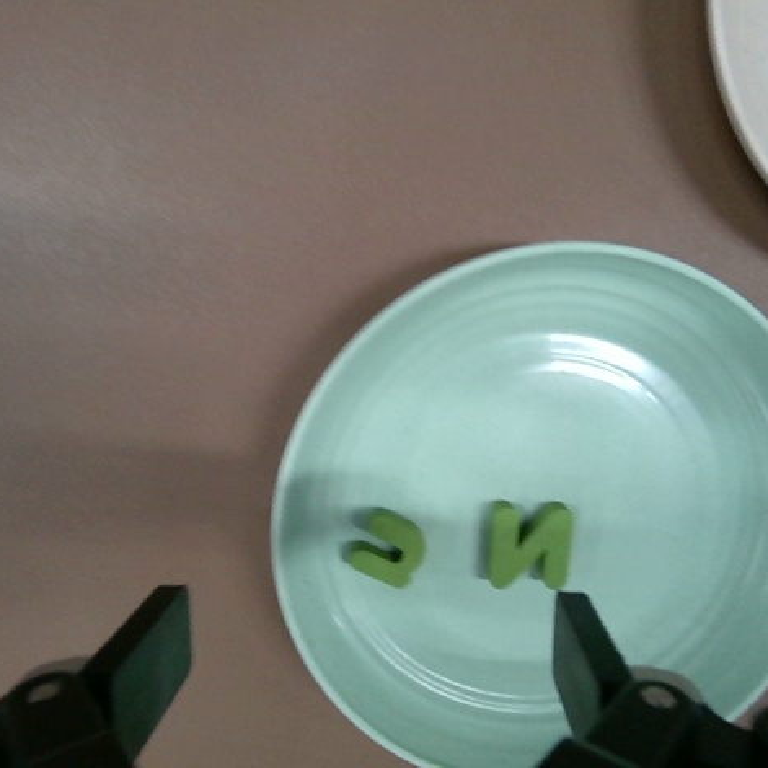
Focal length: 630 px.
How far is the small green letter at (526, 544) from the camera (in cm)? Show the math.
Real size ≈ 2.9 cm
Opposite edges: (490, 544), (570, 546)
Apparent size = √((570 − 490)² + (546 − 544)²) = 80 px
Distance = focal length × real size / apparent size = 630 × 2.9 / 80 = 22.8 cm
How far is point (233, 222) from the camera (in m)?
0.217
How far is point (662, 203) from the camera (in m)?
0.226
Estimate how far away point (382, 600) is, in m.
0.235
